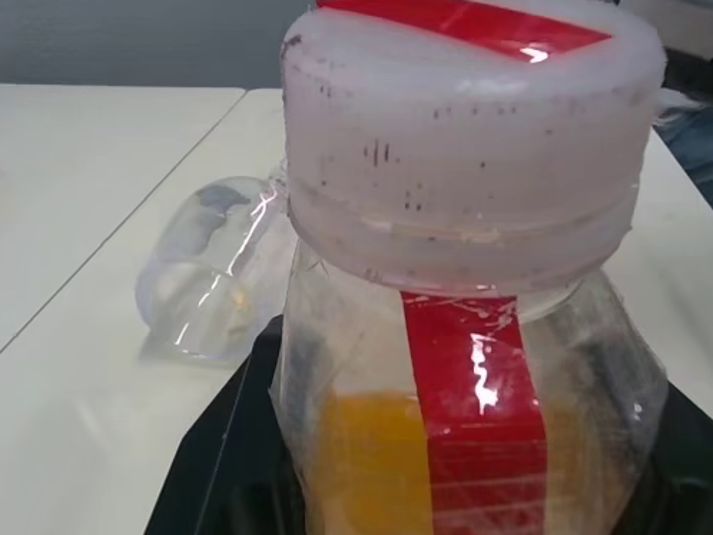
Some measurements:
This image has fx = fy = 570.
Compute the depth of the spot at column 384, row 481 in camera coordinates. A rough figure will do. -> 58 mm
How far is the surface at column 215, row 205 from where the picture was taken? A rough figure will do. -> 261 mm
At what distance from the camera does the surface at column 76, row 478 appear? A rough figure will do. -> 215 mm
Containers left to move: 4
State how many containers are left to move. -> There are 4 containers left to move.
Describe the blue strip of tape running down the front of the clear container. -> The strip is red, not blue.
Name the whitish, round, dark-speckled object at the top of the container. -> It looks like a plastic cap or lid.
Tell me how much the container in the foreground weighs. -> Can't tell from the photo.
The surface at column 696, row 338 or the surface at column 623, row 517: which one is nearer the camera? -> the surface at column 623, row 517
